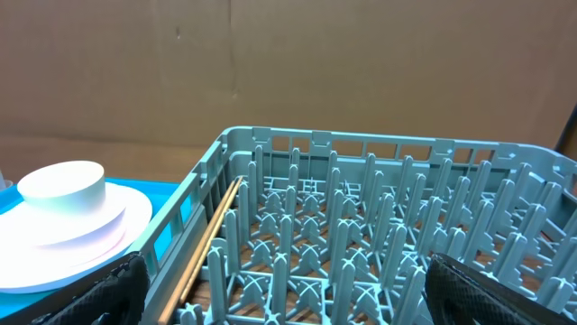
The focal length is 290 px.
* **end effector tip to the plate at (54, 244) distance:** 298 millimeters
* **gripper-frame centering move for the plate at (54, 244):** left by 227 millimeters, then down by 120 millimeters
